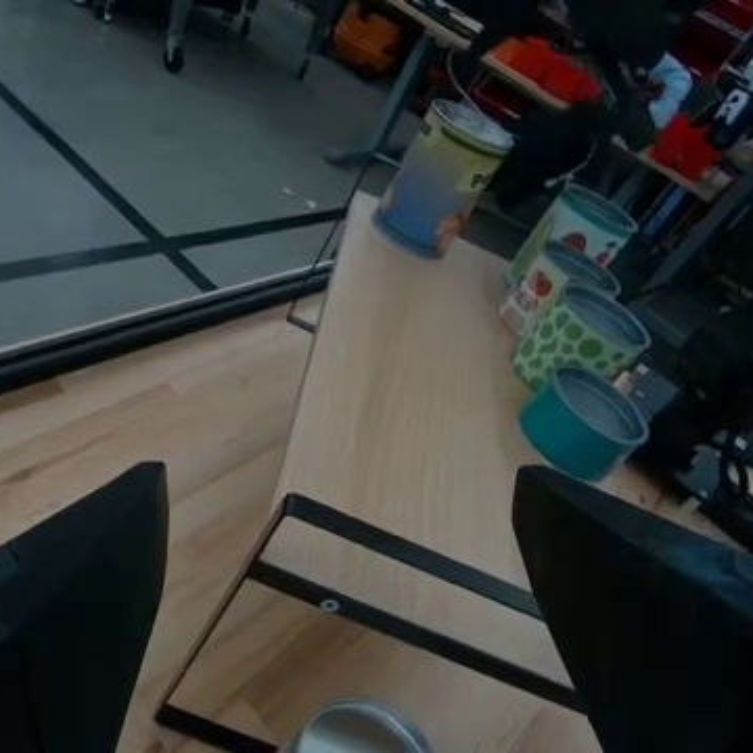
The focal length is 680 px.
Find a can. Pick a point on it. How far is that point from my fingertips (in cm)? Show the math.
Where the fingertips would meet: at (353, 501), depth ≈ 11.0 cm
Can: at (461, 145), depth ≈ 46.8 cm
Forward = object depth - fingertip depth = 46.8 - 11.0 = 35.8 cm
Right of the fingertips ≈ 10.8 cm
Down from the fingertips ≈ -18.4 cm
Total distance = √(forward² + right² + down²) = √(35.8² + 10.8² + (-18.4)²) = 41.7 cm
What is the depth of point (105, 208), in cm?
234.2
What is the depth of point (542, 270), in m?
0.473
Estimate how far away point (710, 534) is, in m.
0.678
